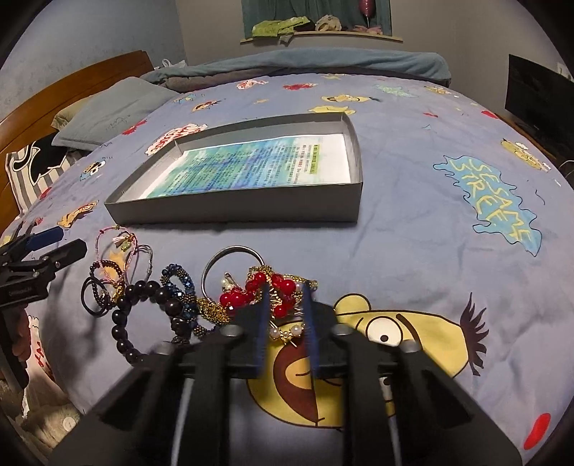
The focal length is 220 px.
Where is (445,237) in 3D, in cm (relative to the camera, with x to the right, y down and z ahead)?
(13.0, 0.2, 14.3)

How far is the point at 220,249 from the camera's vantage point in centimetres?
17.2

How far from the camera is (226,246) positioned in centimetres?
17.3

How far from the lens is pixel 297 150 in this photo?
0.273 meters

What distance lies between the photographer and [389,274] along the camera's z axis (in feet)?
0.421

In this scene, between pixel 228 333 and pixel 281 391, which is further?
pixel 281 391

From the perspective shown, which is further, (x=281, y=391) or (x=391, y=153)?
(x=391, y=153)

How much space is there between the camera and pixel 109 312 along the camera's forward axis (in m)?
0.153

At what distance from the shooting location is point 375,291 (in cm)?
12.5

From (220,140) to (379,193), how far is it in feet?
0.869

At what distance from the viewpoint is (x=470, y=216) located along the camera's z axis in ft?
0.515

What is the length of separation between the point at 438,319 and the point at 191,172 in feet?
1.067

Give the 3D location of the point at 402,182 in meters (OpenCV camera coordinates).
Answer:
(0.120, -0.053, 0.197)

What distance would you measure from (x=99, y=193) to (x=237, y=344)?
18.53 inches

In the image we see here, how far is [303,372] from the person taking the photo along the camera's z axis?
0.105 m

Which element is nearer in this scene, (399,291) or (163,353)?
(163,353)

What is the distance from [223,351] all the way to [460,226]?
202 mm
